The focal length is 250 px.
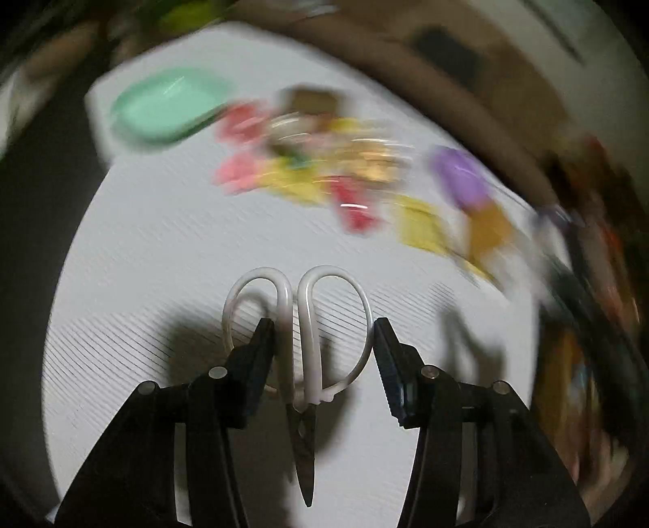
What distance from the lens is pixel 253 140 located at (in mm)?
229

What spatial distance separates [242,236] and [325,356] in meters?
0.110

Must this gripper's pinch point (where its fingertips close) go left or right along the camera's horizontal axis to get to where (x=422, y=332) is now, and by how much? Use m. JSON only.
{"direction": "right", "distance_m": 0.094}

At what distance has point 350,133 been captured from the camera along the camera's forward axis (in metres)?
0.254

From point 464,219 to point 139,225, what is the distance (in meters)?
0.384

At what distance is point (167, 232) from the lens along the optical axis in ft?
0.540

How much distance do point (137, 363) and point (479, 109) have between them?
1318mm

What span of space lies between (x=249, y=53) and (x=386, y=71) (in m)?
0.631

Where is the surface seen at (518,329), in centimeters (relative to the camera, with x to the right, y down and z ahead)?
(29.7, 10.2, 28.2)

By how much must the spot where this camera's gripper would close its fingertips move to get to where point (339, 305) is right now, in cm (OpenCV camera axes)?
(1.4, -0.1, 6.4)

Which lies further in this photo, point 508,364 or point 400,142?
point 400,142

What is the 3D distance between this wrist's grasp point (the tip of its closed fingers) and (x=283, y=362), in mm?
33

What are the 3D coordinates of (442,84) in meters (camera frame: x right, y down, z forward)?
(0.486, -0.716, 0.736)

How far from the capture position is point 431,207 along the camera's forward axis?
11.51 inches

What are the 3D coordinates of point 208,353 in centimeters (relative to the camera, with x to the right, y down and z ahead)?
(-7.5, 6.0, 14.6)

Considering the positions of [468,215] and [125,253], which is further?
[468,215]

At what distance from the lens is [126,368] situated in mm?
117

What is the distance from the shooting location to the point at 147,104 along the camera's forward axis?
0.194 m

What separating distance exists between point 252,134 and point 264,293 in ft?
0.547

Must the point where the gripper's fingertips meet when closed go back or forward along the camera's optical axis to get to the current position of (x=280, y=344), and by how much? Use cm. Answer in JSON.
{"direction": "back", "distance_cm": 2.7}

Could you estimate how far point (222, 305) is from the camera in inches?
6.37

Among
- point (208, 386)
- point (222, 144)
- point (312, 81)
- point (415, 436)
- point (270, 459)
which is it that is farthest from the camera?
point (312, 81)

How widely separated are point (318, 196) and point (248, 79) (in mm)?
223

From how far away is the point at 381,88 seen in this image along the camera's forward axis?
0.389 meters

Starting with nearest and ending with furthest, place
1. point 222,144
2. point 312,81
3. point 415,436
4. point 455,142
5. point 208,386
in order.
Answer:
1. point 208,386
2. point 415,436
3. point 222,144
4. point 312,81
5. point 455,142

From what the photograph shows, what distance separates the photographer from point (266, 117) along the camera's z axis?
8.80 inches
